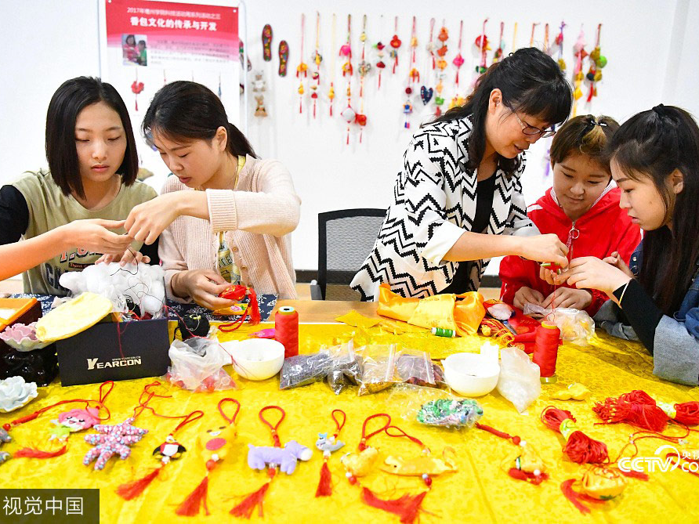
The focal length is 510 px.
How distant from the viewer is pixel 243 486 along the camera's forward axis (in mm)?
882

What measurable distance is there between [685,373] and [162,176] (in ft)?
11.5

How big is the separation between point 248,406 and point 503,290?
1.25 metres

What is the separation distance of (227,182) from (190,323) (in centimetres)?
57

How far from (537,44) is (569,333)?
2.86 meters

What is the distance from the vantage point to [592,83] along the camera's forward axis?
3.75 m

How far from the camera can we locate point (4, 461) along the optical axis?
935 millimetres

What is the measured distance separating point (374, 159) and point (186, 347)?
9.39 ft

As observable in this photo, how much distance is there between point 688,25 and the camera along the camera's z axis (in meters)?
3.58

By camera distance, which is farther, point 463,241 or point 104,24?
point 104,24

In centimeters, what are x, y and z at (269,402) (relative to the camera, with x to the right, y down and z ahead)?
(-18, 31, 114)

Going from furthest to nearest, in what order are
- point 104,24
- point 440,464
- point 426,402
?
point 104,24 → point 426,402 → point 440,464

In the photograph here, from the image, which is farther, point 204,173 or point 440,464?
point 204,173

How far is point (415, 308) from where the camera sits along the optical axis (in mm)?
1539

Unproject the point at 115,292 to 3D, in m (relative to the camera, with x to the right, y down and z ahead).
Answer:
(-0.58, 0.08, 1.28)

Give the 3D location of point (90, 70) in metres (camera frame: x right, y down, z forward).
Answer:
(-1.78, -1.32, 3.59)

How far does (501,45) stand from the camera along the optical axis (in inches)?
144

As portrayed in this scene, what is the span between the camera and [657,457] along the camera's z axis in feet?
3.24

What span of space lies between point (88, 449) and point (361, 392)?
0.55 m

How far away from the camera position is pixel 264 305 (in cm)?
169

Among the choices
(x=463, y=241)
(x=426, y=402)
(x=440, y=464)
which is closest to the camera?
(x=440, y=464)

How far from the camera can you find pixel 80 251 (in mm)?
1730

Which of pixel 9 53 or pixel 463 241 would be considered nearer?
pixel 463 241
